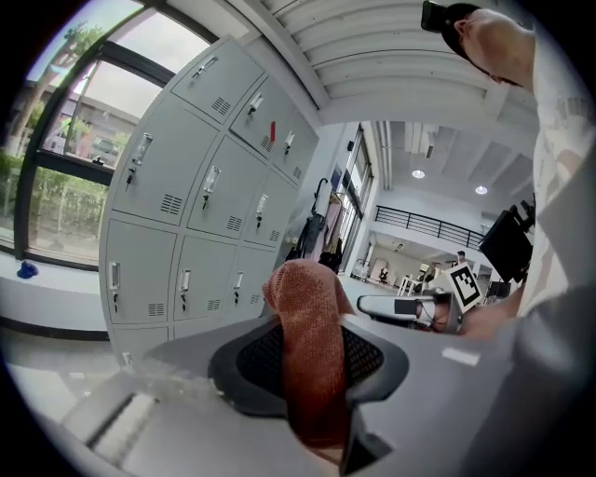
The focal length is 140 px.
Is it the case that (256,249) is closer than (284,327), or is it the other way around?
(284,327)

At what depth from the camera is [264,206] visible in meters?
0.782

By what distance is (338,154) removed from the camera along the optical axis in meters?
1.790

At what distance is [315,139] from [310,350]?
4.111 feet

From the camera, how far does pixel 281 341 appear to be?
0.274ft

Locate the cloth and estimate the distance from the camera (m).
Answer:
(312, 349), 0.071 m

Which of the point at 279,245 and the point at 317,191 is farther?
the point at 317,191

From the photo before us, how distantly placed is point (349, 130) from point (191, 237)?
2.626 metres

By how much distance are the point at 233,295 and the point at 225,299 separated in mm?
50

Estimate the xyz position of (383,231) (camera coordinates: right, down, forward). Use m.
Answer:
(2.155, -0.249, 3.399)

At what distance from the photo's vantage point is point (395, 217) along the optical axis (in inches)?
132.79

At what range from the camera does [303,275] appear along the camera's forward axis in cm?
8.8

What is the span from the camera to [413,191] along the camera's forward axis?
10.299ft

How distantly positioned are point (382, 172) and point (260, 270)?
4034mm

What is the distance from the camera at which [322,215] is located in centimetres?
157.4

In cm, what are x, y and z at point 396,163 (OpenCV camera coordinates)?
(249.4, -204.2, 301.4)

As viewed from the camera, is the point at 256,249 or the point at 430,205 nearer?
the point at 256,249

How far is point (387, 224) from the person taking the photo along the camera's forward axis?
133.34 inches
